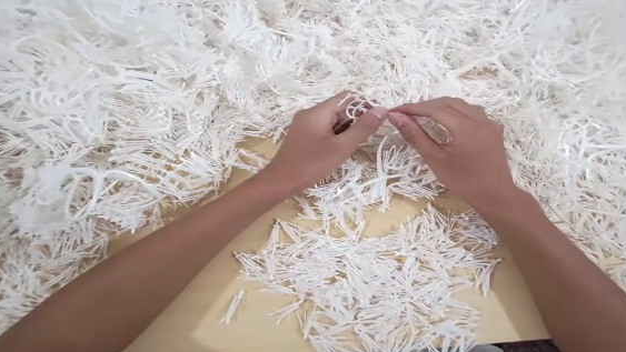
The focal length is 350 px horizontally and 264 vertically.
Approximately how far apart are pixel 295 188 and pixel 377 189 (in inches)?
3.13

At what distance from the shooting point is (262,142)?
35.8cm

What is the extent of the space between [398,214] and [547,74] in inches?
9.61

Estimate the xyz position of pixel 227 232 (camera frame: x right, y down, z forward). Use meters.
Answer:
(-0.069, 0.060, 0.301)

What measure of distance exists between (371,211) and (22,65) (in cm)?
32.3

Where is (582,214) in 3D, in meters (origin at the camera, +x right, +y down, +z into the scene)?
(0.264, 0.050, 0.333)

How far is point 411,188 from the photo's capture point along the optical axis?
1.076 feet

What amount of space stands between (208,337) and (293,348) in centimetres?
7.0

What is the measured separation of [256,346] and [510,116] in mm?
366

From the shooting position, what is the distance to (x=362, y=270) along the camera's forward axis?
1.034 ft

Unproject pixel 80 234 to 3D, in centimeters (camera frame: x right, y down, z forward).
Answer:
(-20.4, 6.6, 33.4)

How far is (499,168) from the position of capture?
0.874 ft

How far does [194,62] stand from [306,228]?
8.65 inches

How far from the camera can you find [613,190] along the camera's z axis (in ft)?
1.081

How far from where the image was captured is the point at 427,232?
325 millimetres

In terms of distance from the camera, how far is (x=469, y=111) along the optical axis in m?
0.270

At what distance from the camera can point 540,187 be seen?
338 mm

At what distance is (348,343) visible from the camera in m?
0.307
